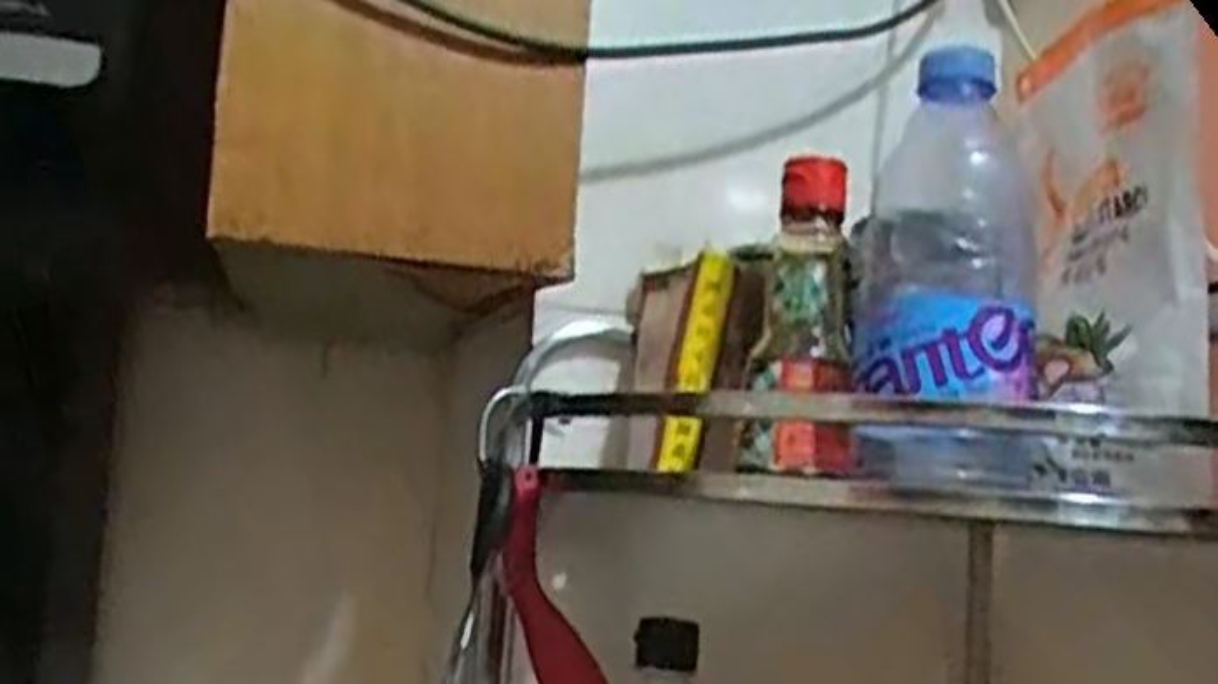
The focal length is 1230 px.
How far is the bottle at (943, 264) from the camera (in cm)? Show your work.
Edges: (949, 45), (949, 485)
True size ≈ 17.6 cm
Size in pixels = 485 − 45 = 440 px
Depth = focal length × true size / size in pixels = 1230 × 17.6 / 440 = 49.2 cm
